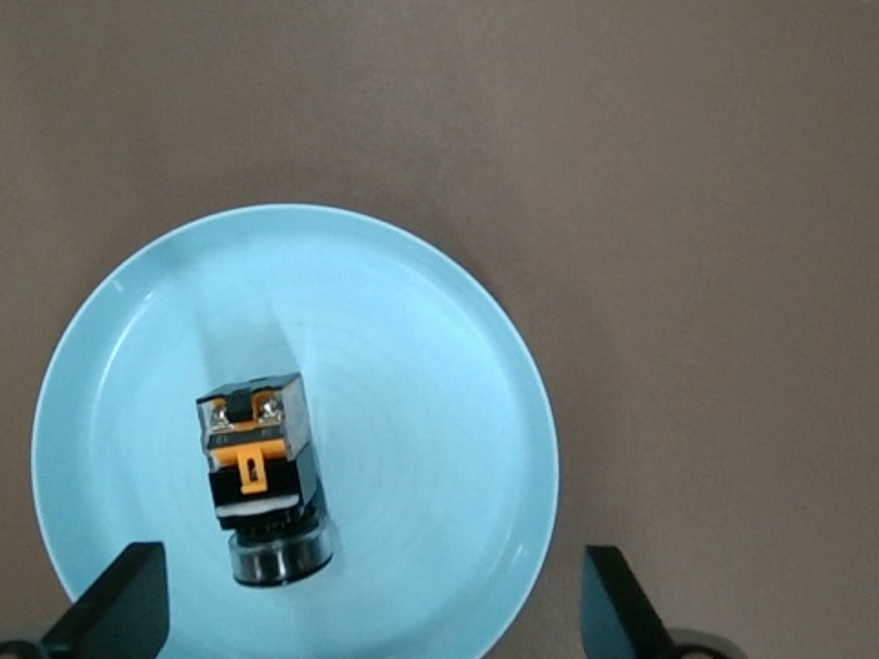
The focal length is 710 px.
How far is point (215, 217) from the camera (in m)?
0.242
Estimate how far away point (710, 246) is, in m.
0.254
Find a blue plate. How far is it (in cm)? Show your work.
Pixel: (432, 348)
Edges: (109, 276), (484, 652)
Size in pixels = sqrt((484 - 109)^2 + (652 - 276)^2) = 531 px
Actual size ≈ 18.6 cm
Depth = focal length * actual size / size in pixels = 710 * 18.6 / 531 = 24.9 cm
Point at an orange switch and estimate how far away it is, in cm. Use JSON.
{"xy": [259, 479], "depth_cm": 22.7}
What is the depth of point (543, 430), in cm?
24.4
